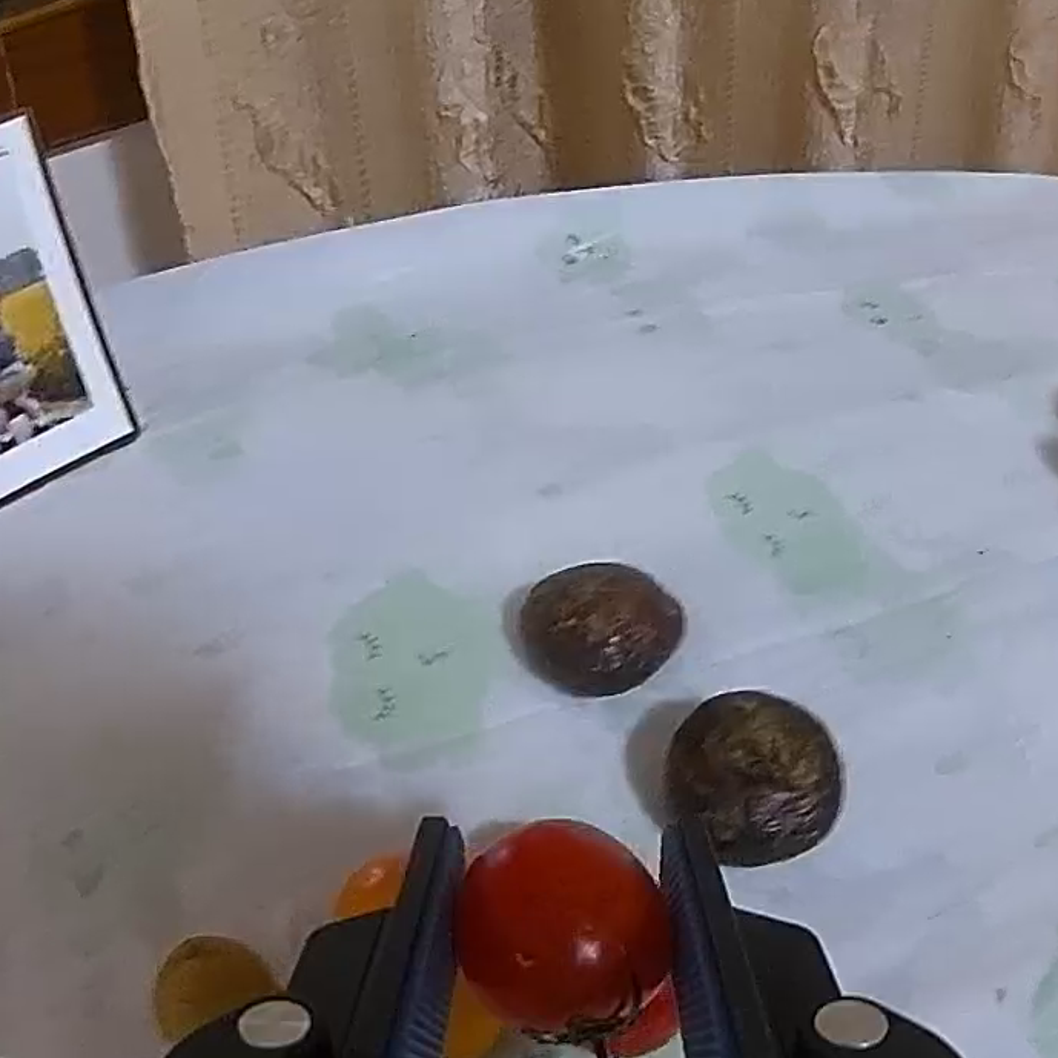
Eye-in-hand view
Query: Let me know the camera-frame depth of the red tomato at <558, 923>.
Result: 10.3 centimetres
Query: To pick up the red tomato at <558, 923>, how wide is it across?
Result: 2.6 centimetres
